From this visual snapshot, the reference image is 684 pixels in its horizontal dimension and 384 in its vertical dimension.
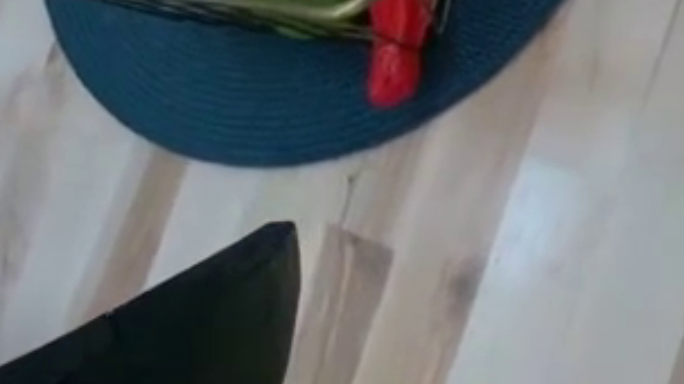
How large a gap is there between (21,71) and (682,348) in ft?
1.37

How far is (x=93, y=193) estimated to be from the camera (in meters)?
0.44

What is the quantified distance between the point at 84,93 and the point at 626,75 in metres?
0.32

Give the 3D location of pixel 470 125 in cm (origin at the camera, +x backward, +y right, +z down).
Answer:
(-34.0, 6.1, -3.1)

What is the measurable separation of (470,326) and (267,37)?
0.613 ft

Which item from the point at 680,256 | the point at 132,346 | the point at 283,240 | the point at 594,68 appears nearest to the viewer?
the point at 132,346

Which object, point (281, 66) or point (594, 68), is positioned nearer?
point (594, 68)

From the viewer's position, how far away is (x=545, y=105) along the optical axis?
0.32 metres

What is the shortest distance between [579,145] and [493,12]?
0.252 ft

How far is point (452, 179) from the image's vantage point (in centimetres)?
34.1

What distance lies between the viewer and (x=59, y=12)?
1.552ft

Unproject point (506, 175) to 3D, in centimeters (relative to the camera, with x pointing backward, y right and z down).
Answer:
(-32.8, 7.6, -0.8)

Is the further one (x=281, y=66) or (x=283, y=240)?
(x=281, y=66)

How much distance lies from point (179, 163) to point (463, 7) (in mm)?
179

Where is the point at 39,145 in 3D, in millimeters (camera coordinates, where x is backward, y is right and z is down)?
(-469, -180, -29)

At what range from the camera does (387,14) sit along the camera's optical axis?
12.85 inches

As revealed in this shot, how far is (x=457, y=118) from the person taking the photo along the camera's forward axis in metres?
0.34

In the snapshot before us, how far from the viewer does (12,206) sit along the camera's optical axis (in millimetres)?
472

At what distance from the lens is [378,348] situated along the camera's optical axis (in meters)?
0.35

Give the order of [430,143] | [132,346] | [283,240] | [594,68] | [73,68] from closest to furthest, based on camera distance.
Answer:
1. [132,346]
2. [283,240]
3. [594,68]
4. [430,143]
5. [73,68]

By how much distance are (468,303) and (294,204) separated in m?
0.10

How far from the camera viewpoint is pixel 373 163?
1.185 ft

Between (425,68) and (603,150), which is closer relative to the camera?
(603,150)
